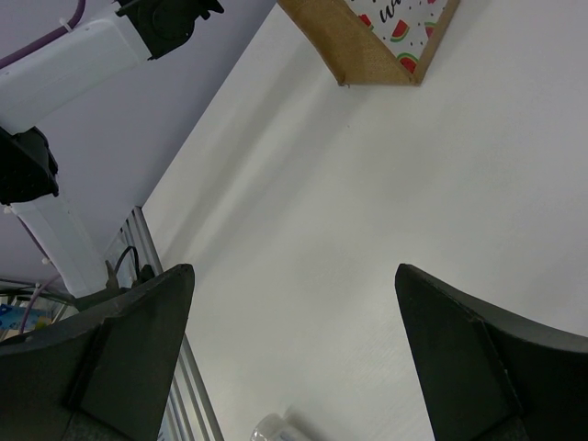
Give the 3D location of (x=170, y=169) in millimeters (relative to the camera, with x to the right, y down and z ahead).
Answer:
(-295, -127, 832)

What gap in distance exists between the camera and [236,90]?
0.746 metres

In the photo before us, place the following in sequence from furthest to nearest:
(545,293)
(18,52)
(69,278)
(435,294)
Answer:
(69,278), (18,52), (545,293), (435,294)

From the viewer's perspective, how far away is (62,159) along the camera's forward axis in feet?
2.471

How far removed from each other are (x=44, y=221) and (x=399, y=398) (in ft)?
1.589

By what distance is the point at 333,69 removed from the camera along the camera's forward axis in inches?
20.06

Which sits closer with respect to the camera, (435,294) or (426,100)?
(435,294)

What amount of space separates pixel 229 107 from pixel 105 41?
368mm

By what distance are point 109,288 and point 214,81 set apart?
1.651 ft

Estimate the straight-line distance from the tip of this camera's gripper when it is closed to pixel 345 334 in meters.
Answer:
0.288

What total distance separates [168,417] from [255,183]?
401mm

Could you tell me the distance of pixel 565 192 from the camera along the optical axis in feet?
1.026

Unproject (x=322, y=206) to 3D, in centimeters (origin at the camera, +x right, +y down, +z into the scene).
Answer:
(3.4, -2.5, 49.2)

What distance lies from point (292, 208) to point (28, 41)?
0.553 meters

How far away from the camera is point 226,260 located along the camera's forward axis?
594 millimetres

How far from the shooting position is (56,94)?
1.285 feet

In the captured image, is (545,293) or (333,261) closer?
(545,293)

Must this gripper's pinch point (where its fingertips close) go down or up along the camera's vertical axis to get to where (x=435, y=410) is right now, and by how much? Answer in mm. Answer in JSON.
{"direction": "down", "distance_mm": 37}

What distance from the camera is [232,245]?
1.953ft

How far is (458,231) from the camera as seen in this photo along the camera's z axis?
0.363 metres

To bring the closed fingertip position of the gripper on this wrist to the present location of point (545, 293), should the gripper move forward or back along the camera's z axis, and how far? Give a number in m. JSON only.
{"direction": "forward", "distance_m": 0.151}

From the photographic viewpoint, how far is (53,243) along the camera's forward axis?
0.496 metres

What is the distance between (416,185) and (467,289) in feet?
0.427

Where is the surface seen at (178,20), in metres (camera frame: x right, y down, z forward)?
(-0.131, -0.224, 0.392)

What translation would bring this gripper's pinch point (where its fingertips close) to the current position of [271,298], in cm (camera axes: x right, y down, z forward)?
(-3.5, 8.3, 35.3)

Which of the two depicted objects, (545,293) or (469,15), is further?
(469,15)

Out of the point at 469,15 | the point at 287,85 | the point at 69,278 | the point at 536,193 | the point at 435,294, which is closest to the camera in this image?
the point at 435,294
